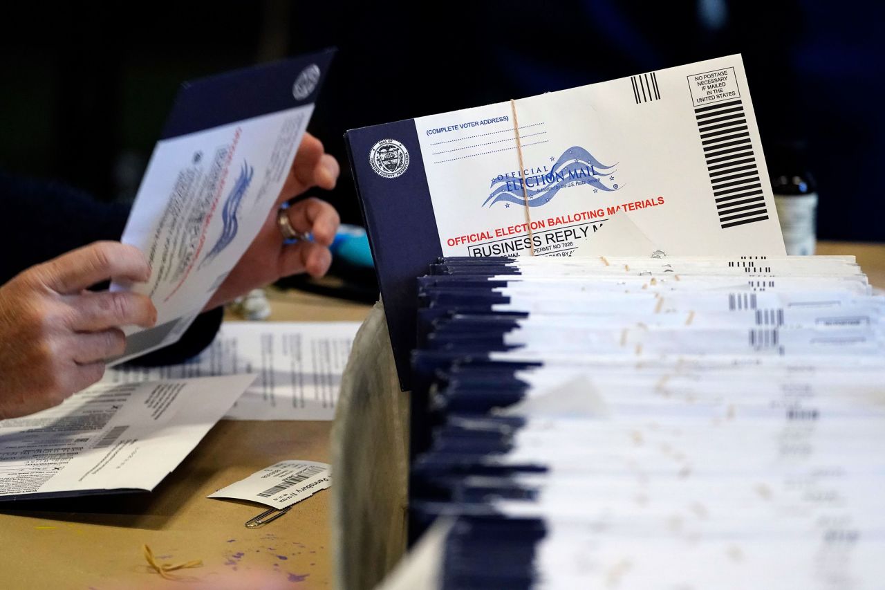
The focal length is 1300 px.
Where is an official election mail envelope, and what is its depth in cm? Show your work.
Location: (565, 176)
Edges: (364, 211), (760, 147)
Apparent size = √((760 - 364)² + (211 - 147)²) = 401 px
Real size ≈ 23.5 cm
Distance from the camera = focal length × real size / apparent size = 1300 × 23.5 / 401 = 76.2 cm
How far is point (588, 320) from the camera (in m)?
0.65
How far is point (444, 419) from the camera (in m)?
0.61
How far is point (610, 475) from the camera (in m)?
0.59
